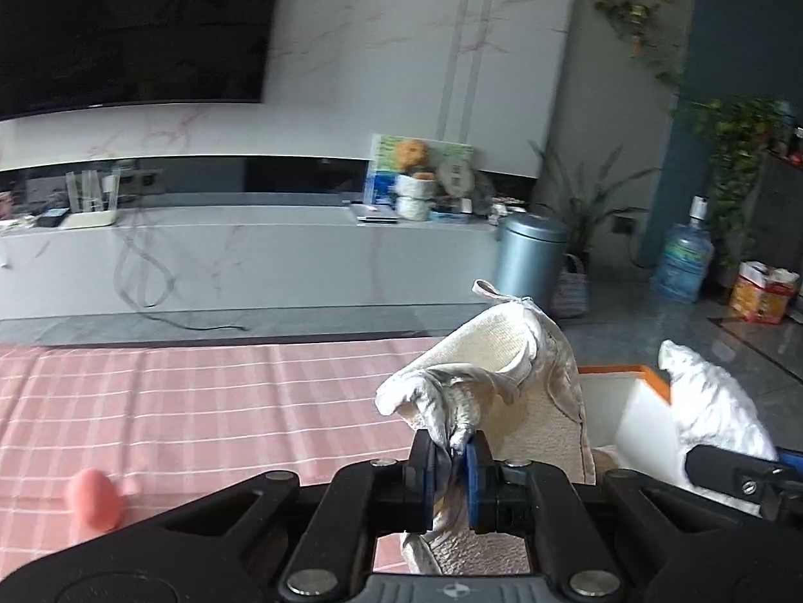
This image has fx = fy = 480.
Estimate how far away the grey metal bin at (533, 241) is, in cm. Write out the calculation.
Real size ≈ 22.9 cm
Opposite edges: (499, 252), (560, 267)
Size in pixels = √((560 − 499)² + (267 − 252)²) = 63 px
Distance from the camera = focal length × real size / size in pixels = 480 × 22.9 / 63 = 174.5 cm
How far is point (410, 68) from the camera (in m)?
1.618
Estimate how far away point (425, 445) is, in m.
0.127
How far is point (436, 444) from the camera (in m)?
0.130
